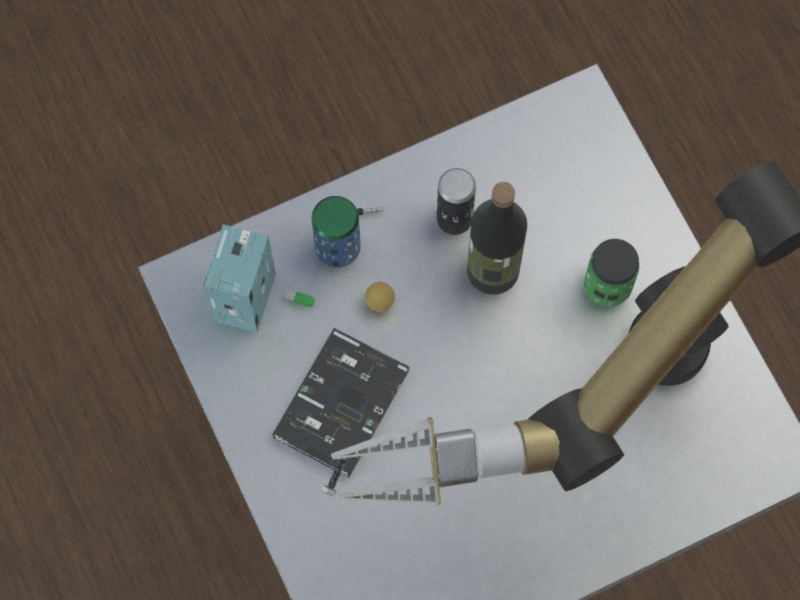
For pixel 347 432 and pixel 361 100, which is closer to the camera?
pixel 347 432

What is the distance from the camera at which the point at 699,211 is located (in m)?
3.610

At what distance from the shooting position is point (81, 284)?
3565 millimetres

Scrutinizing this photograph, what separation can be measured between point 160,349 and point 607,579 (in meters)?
1.208

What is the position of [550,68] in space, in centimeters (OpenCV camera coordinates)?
(29.3, -45.0, 370.4)

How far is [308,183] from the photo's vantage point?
3629 millimetres

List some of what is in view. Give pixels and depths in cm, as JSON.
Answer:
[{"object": "box", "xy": [240, 278], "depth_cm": 257.4}, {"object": "can", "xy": [455, 201], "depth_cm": 263.8}]

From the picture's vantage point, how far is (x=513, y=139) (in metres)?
2.811

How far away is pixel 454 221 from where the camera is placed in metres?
2.706

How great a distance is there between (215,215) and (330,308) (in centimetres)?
93.2

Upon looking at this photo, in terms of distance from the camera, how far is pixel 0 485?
344.4 cm

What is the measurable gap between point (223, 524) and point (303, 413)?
2.685ft

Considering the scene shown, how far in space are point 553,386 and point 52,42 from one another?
1.503 metres

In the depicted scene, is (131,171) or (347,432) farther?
(131,171)

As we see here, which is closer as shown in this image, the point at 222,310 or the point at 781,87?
the point at 222,310

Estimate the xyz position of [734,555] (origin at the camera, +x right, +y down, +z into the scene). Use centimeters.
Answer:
(59.7, 45.6, 340.2)

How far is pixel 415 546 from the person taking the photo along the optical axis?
8.592ft

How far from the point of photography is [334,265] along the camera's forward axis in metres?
2.736
